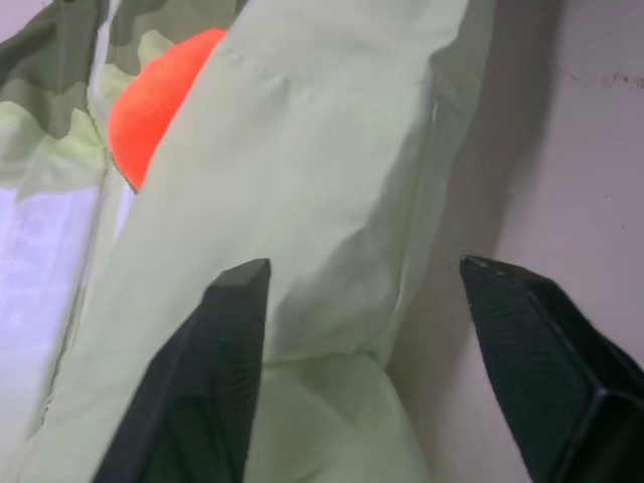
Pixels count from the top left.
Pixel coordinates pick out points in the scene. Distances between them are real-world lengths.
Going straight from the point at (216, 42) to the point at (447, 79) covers 90 mm.
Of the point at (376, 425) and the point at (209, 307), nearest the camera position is the point at (209, 307).
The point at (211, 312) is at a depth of 72 mm.
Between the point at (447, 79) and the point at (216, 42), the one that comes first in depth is the point at (447, 79).
